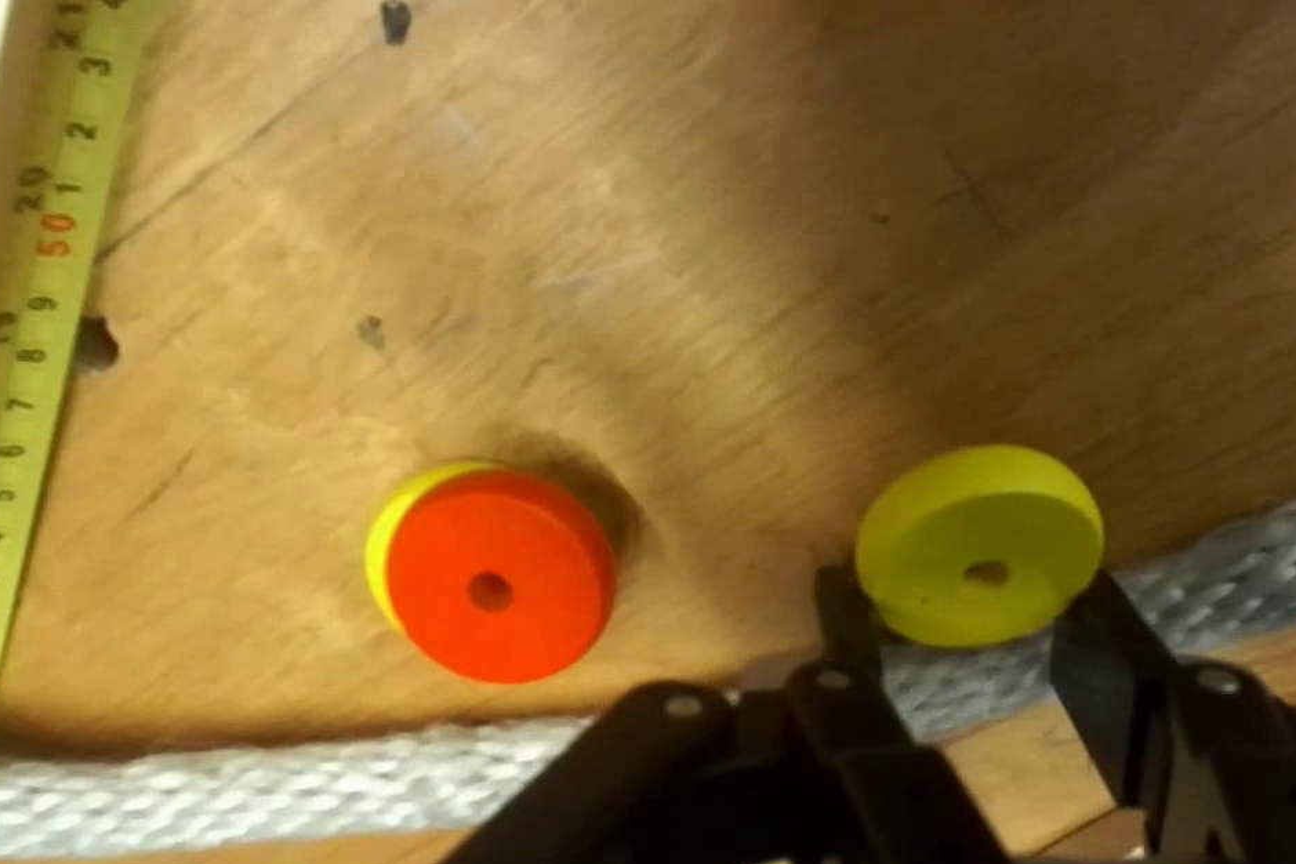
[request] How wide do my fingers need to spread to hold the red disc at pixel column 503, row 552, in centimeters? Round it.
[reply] I'd put it at 4 centimeters.
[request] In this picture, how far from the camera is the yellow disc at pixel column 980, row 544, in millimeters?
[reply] Close to 151 millimeters.
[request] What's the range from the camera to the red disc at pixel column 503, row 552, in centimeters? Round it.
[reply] Looks like 16 centimeters.
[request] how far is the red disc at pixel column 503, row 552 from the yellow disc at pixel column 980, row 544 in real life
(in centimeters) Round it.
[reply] That's roughly 7 centimeters.
